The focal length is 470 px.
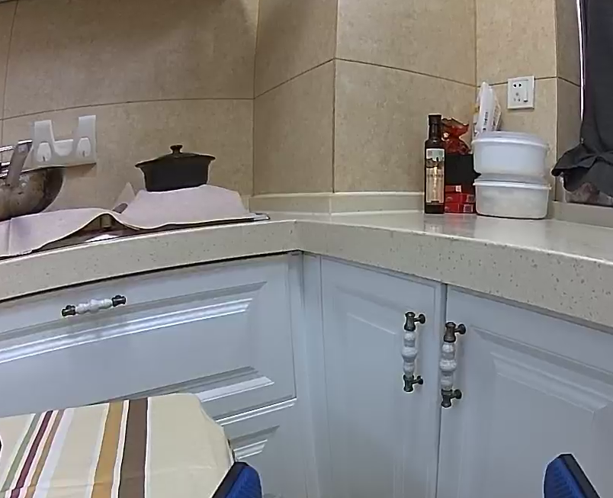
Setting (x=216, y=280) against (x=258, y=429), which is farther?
(x=258, y=429)

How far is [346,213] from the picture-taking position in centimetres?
104.9

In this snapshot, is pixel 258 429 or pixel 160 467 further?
pixel 258 429

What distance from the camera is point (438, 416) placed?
62.4 cm

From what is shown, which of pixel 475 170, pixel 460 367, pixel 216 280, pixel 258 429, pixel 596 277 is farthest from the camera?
pixel 475 170

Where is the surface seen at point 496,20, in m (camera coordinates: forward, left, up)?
(1.124, -0.480, 0.664)

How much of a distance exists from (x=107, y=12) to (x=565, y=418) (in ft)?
4.91

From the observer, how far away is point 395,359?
70.7cm

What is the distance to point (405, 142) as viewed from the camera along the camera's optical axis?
1.12 m

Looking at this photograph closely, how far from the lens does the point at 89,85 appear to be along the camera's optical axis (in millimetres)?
1210

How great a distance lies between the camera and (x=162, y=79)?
4.309 ft

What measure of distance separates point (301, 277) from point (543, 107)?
28.29 inches

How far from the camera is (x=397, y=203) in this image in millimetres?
1124

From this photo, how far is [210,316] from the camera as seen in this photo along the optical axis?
2.864 ft

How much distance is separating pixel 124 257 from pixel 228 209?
294mm

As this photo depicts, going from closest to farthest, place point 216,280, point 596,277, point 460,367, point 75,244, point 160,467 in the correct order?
point 596,277 → point 160,467 → point 460,367 → point 75,244 → point 216,280

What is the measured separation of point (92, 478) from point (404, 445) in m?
0.49

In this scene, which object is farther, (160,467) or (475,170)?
(475,170)

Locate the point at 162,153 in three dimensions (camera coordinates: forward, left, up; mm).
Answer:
(1342, 436, 295)

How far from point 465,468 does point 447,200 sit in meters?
0.66

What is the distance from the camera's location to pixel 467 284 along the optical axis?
52.1 centimetres

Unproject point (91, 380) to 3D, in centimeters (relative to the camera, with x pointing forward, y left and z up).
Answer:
(76.7, 40.2, -21.4)

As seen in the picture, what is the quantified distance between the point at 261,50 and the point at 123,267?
2.972ft
